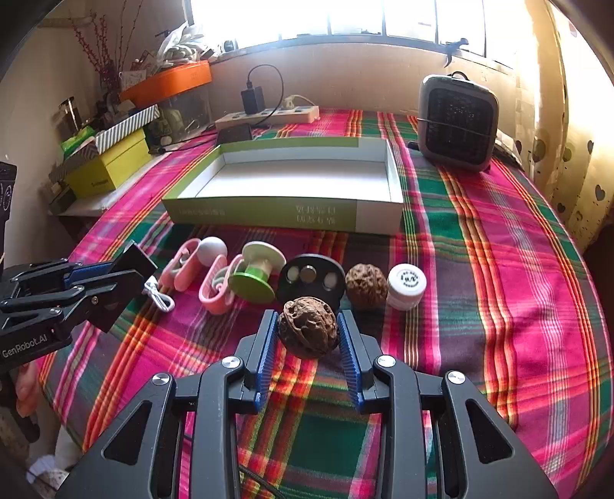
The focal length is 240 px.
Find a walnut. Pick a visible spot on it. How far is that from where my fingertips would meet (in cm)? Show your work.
Where the fingertips would meet: pixel (307, 322), depth ~ 12.9 cm
Walnut: pixel (307, 324), depth ~ 10.2 cm
Ahead = object depth - fingertip depth = 10.2 - 12.9 = -2.7 cm
Right of the fingertips ~ 0.0 cm
Down from the fingertips ~ -0.7 cm
Total distance = sqrt(ahead**2 + right**2 + down**2) = sqrt((-2.7)**2 + 0.0**2 + (-0.7)**2) = 2.8 cm
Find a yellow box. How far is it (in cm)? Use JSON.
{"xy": [133, 147], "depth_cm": 40.0}
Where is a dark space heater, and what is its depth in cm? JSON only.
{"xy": [459, 111], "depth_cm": 21.6}
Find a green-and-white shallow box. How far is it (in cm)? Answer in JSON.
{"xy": [299, 182], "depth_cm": 26.7}
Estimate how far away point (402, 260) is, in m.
0.176
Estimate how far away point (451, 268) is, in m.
0.165
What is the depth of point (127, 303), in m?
0.125
